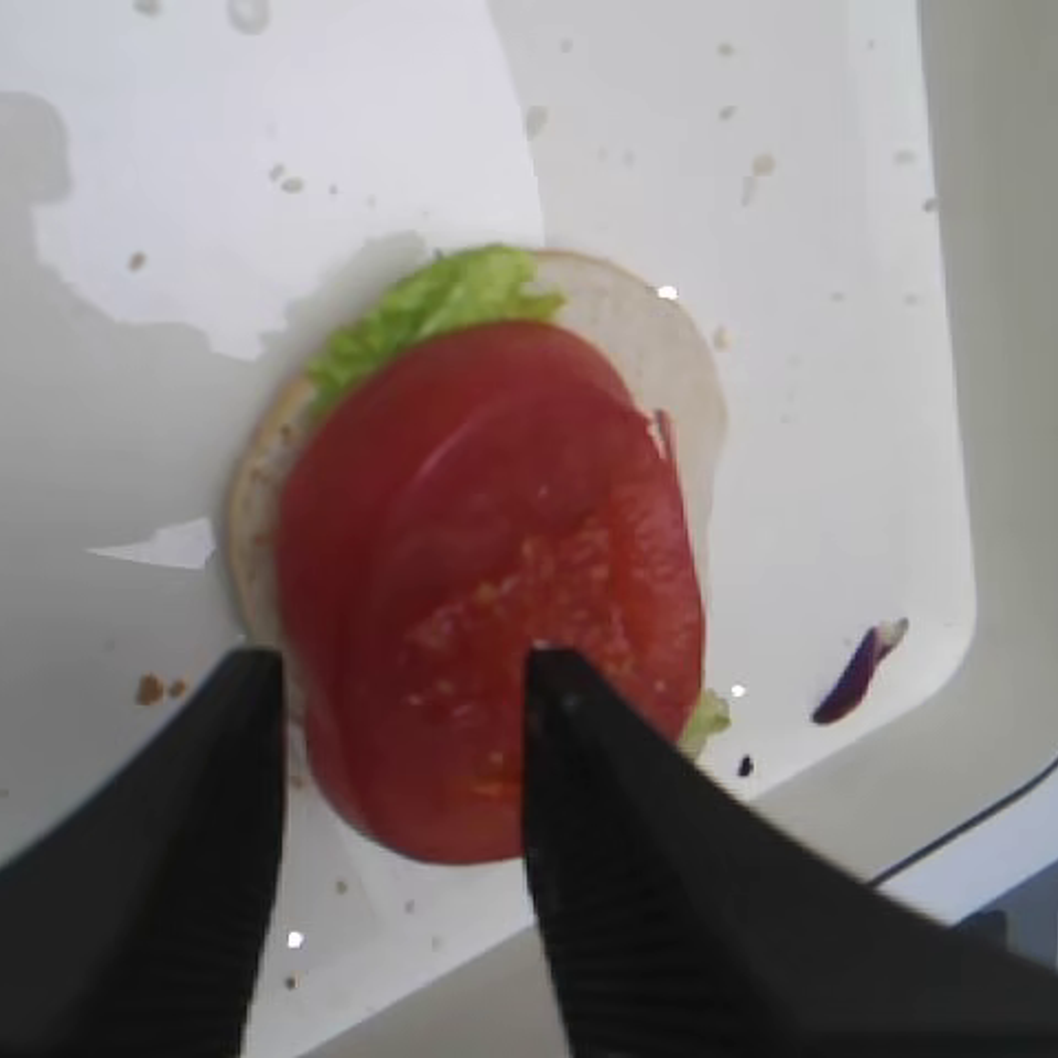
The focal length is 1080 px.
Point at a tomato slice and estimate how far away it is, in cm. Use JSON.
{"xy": [481, 508], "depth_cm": 14.7}
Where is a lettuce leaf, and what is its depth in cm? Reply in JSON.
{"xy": [472, 287], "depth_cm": 15.3}
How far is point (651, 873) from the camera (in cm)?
7.3
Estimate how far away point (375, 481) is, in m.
0.143
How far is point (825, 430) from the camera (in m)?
0.207
